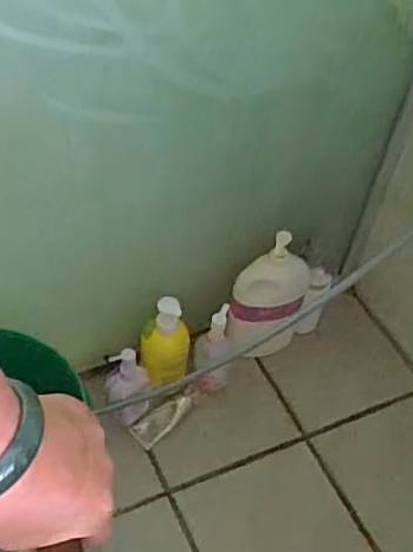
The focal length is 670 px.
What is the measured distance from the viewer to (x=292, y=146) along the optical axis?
1255mm

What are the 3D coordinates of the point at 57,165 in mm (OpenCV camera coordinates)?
(-234, -172, 1066)

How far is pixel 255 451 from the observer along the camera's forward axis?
51.63 inches

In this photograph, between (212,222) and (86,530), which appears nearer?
(86,530)

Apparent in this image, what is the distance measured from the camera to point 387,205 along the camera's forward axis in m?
1.350

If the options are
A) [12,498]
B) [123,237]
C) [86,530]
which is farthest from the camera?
[123,237]

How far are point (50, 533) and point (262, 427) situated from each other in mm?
1043

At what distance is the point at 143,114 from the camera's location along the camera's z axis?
1.060 m

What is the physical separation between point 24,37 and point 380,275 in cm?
85.6

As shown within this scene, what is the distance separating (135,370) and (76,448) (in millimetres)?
880

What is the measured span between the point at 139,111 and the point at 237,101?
0.188m

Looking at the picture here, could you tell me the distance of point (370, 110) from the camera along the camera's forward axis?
1.234 metres

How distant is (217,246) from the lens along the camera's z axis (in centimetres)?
130.4

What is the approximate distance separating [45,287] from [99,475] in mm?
932

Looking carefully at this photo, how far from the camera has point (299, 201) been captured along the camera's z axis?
131.2cm

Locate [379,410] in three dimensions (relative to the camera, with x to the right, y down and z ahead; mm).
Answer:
(364, 284, 1420)

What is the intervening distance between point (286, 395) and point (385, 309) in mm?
284

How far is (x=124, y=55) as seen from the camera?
38.87 inches

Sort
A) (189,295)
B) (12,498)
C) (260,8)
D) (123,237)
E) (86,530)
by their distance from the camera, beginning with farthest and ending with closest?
(189,295)
(123,237)
(260,8)
(86,530)
(12,498)

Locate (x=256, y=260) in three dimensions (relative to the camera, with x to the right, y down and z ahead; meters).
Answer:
(0.094, -0.029, 1.300)

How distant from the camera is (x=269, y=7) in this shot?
109.6 centimetres

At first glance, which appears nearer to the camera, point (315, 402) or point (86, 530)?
point (86, 530)

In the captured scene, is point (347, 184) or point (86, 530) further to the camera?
point (347, 184)
